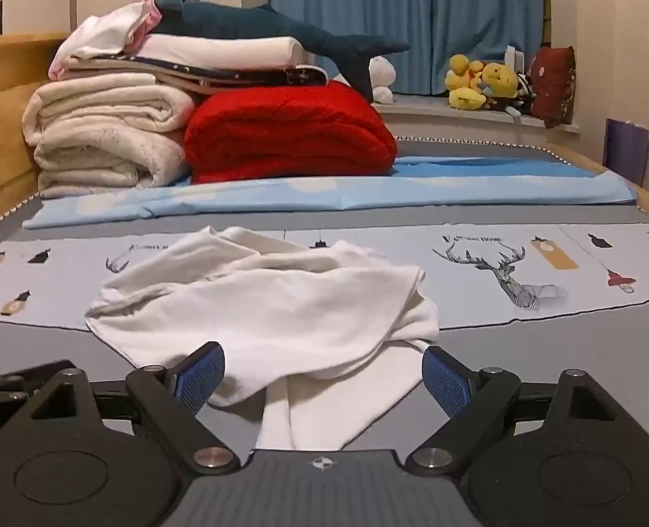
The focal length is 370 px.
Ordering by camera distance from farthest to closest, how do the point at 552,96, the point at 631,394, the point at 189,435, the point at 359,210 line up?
the point at 552,96
the point at 359,210
the point at 631,394
the point at 189,435

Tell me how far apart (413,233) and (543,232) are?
0.300 meters

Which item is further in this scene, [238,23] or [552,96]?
[552,96]

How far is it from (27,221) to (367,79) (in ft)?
3.696

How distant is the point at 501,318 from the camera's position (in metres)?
0.473

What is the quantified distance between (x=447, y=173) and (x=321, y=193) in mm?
433

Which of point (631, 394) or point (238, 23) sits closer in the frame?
point (631, 394)

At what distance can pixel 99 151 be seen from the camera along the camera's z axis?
0.923 meters

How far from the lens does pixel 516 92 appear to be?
140.3 centimetres

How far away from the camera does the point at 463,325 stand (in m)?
0.468

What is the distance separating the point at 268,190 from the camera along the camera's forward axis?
895mm

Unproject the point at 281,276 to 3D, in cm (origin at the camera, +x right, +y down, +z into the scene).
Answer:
(-5.4, 1.7, 47.0)

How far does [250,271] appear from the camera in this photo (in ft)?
1.593

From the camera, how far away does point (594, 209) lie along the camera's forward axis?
82.4 cm

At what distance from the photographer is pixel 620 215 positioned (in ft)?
2.616

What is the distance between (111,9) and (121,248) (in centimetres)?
126.7

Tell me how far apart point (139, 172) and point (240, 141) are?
31.5cm

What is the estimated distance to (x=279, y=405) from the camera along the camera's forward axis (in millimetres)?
347

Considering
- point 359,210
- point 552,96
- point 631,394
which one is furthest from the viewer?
point 552,96

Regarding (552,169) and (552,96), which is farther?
(552,96)

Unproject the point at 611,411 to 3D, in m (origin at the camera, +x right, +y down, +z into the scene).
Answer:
(0.067, 0.034, 0.062)

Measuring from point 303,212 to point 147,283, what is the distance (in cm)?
40.5

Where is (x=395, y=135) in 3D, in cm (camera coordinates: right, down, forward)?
(29.2, -52.7, 145.7)
